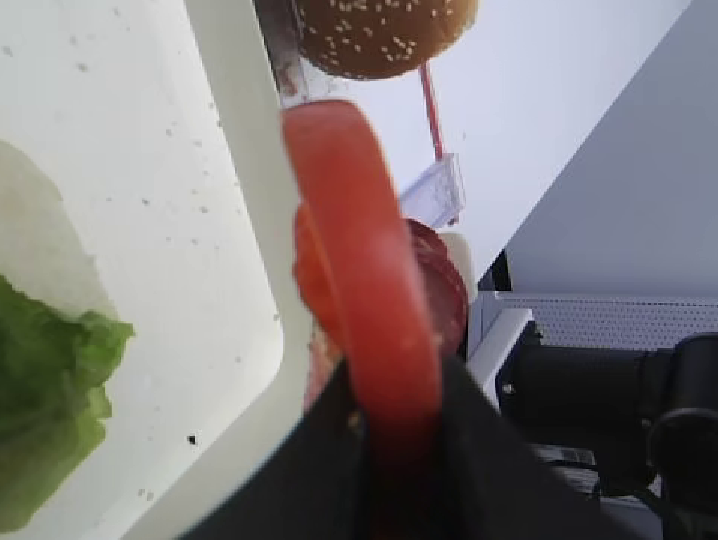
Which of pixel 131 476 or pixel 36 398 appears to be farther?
pixel 131 476

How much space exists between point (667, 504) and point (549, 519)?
0.430 meters

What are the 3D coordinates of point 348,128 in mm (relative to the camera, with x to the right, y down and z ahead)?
(-1, -20, 100)

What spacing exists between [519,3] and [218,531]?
0.580m

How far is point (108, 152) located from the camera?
0.239 m

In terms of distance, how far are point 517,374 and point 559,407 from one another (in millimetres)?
34

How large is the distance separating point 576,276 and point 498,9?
1544 mm

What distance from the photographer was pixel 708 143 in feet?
5.618

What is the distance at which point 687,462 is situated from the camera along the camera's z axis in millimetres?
424

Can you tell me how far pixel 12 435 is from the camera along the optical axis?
0.560 ft

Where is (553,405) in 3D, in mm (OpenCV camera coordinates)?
(126, 87, 472)

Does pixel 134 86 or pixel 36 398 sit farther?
pixel 134 86

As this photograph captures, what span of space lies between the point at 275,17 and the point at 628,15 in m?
0.807

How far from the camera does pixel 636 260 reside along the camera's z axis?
6.192ft

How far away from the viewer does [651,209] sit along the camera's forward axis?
182.8 cm

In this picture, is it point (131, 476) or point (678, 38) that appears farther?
point (678, 38)

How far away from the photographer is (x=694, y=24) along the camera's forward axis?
165.1 centimetres

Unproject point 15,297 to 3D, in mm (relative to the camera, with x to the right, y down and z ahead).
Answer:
(-85, 7, 190)

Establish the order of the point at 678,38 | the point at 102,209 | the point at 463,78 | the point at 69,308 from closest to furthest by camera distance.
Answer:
the point at 69,308
the point at 102,209
the point at 463,78
the point at 678,38

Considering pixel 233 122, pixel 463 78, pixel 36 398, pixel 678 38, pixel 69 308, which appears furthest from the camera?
pixel 678 38

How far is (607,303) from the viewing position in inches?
73.18

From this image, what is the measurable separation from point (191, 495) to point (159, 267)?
0.080m

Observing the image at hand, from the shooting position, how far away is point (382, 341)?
3.75 inches
